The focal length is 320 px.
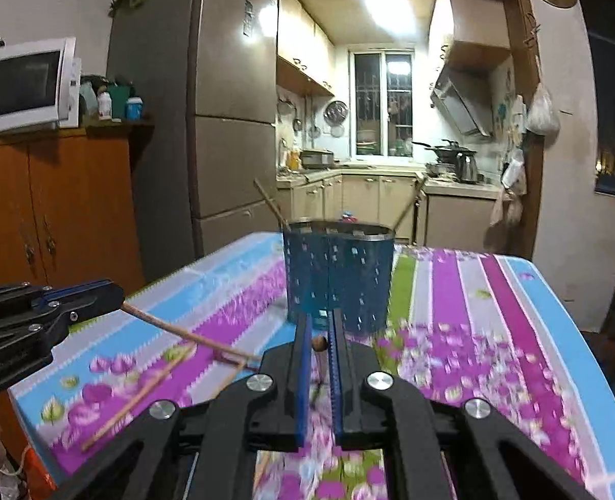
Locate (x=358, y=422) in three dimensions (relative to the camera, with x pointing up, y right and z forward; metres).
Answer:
(-0.042, 0.012, 0.068)

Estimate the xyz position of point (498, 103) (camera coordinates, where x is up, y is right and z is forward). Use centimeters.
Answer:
(103.6, 133.3, 173.0)

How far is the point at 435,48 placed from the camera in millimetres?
2146

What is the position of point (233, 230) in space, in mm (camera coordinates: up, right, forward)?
(74, -288, 1202)

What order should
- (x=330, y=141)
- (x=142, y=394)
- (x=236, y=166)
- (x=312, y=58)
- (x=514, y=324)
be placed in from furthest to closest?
(x=330, y=141) > (x=312, y=58) > (x=236, y=166) > (x=514, y=324) > (x=142, y=394)

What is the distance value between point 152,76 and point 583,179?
6.621 feet

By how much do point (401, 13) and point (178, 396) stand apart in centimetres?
317.6

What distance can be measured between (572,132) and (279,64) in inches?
78.17

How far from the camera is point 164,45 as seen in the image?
89.7 centimetres

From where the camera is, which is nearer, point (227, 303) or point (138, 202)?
point (227, 303)

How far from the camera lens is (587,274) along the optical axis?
47.83 inches

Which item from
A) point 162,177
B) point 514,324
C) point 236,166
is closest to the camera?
point 514,324

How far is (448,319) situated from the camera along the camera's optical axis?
1.438ft

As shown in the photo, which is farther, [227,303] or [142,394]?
[227,303]

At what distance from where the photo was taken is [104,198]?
2.891ft

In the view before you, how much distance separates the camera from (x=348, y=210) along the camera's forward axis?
3.290m

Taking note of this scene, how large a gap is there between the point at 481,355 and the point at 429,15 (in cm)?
303.7

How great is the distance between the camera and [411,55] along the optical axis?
9.961ft

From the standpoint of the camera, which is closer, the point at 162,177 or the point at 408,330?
the point at 408,330

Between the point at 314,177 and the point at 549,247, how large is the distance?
1.689 metres

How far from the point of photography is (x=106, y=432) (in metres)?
0.231

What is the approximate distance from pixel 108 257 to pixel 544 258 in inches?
76.22

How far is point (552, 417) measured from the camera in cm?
21.9
